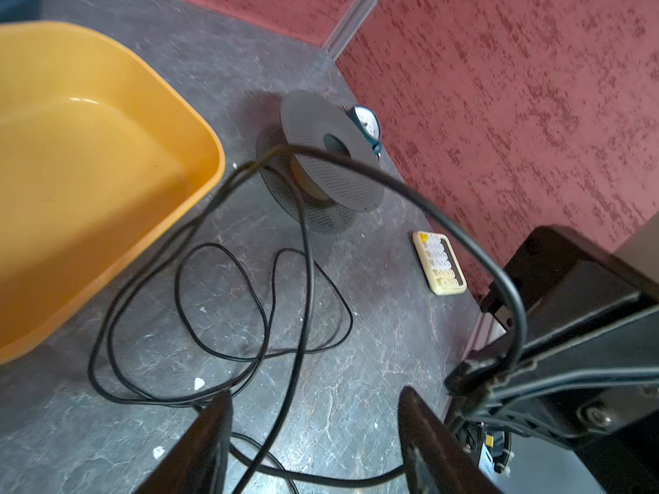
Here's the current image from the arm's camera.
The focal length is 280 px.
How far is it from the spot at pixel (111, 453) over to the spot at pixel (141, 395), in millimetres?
34 millimetres.
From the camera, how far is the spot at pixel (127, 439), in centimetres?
18.9 centimetres.
